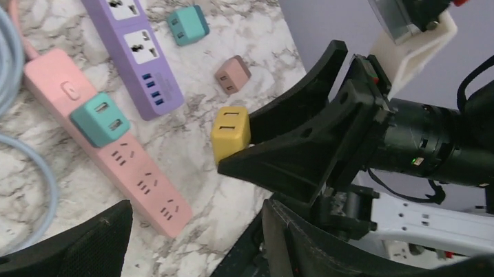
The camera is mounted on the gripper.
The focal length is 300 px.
If a tool sits on the left side of the teal plug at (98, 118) in the camera's view and pushes it sideways, will the teal plug move away from the gripper? -> no
Using top-left origin pixel coordinates, which of the teal plug or the purple power strip has the maximum vertical coordinate? -> the teal plug
Suppose a fan blew on the teal plug from the side that faces away from the centre of the picture. Which way would it get pushed, left or right? -> right
From the point of view of a person staring straight into this camera, is the purple power strip toward their left or right? -> right
With y measured upward from the image's bottom edge, is the y of the purple power strip greater than the y of the teal plug? -> yes
Which side of the image centre is crowded by the purple power strip, left or right? -> left
